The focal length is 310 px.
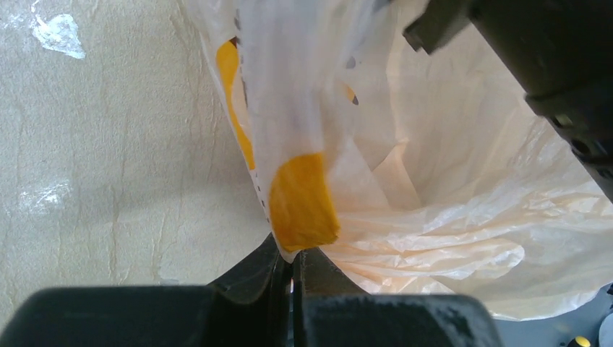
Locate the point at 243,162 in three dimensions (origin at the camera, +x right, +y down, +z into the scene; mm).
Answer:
(-41, -9, 190)

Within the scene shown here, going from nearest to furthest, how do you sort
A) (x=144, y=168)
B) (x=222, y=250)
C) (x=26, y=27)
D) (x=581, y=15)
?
(x=581, y=15), (x=26, y=27), (x=144, y=168), (x=222, y=250)

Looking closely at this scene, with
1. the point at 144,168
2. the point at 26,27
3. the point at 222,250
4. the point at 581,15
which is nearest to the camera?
the point at 581,15

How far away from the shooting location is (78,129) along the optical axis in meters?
0.146

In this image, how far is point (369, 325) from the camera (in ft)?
0.104

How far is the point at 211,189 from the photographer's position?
187 millimetres

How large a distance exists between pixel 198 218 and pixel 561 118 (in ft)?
0.586

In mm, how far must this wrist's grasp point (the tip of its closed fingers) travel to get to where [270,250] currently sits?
45

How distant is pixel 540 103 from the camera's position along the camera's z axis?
92mm

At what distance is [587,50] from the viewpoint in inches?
2.91

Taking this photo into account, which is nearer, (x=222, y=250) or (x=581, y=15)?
(x=581, y=15)

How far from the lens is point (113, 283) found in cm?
17.9

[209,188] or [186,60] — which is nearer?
[186,60]

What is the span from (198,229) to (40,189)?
0.079 m

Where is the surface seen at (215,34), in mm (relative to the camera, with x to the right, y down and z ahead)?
(-46, -68, 148)

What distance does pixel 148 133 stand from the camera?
6.32 inches

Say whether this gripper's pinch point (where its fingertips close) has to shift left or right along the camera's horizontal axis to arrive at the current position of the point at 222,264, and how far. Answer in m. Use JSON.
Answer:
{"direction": "left", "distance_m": 0.052}

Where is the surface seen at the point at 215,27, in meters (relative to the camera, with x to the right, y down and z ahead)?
(-0.046, -0.071, 0.147)

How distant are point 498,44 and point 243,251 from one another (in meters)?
0.183

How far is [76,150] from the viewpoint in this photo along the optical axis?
0.149 meters

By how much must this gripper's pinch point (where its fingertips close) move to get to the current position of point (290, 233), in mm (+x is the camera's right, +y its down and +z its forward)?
(2, -6, -50)

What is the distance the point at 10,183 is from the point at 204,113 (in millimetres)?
93

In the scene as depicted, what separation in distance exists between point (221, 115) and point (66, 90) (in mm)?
70

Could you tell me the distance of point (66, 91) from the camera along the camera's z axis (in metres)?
0.140

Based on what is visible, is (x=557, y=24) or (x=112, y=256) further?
(x=112, y=256)

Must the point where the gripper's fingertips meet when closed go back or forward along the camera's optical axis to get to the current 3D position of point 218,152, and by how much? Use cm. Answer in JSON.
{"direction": "forward", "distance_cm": 3.3}

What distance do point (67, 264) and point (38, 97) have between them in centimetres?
8.8
